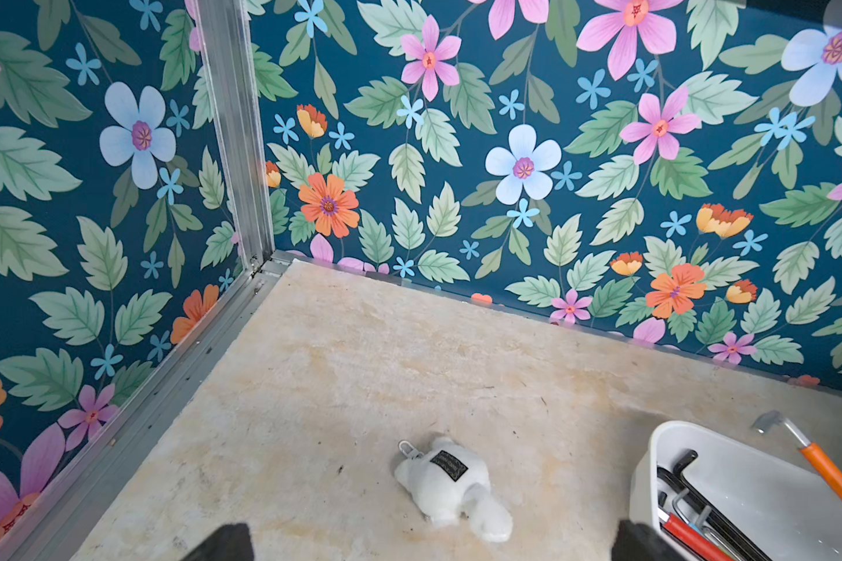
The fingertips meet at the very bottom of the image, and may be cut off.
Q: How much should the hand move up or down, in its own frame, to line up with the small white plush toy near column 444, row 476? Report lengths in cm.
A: 16.5 down
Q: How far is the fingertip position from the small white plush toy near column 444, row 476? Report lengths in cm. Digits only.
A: 23.8
